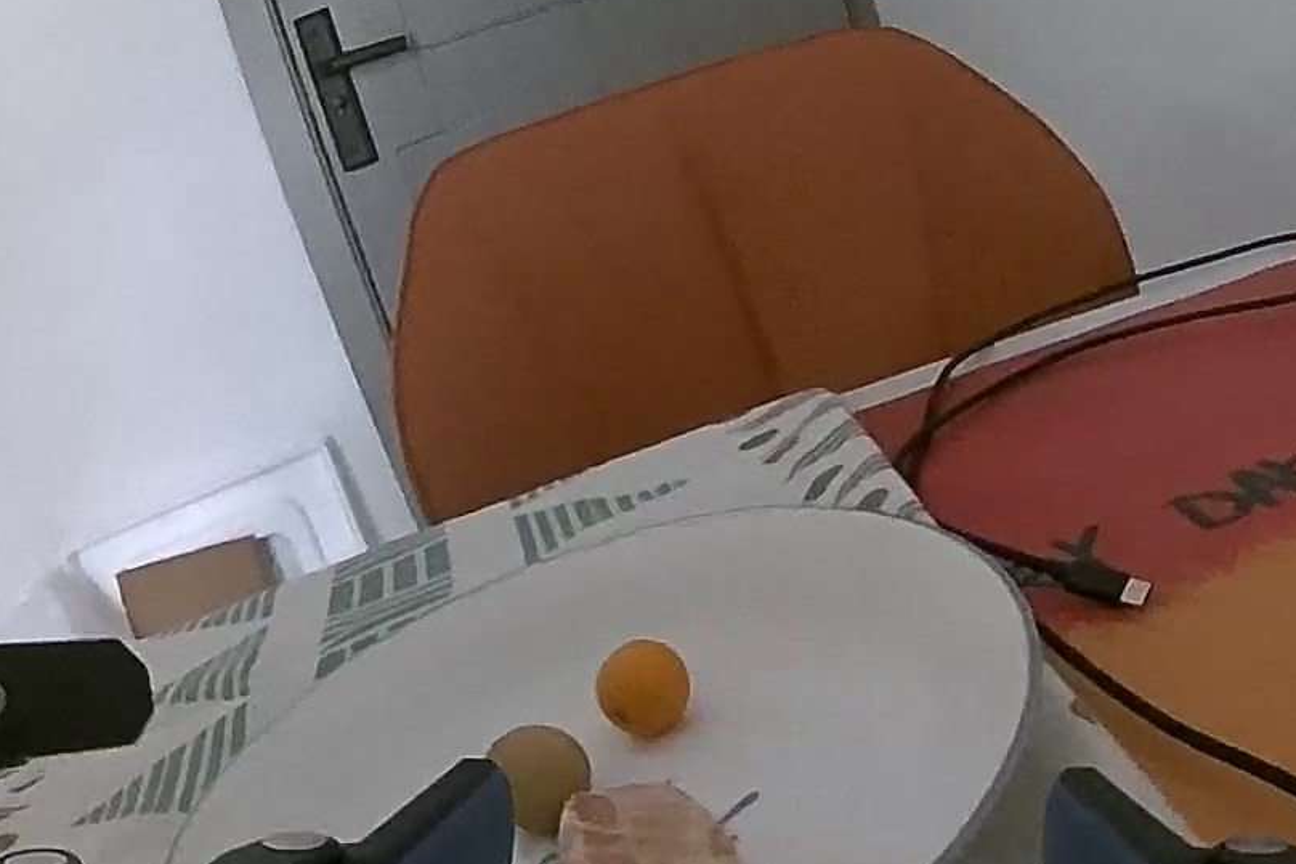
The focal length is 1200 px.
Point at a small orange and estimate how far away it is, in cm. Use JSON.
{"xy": [642, 686], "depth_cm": 30.4}
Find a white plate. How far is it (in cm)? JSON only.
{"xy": [945, 656], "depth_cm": 26.4}
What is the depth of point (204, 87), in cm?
150.3
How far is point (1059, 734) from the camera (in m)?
0.250
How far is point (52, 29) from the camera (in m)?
1.416
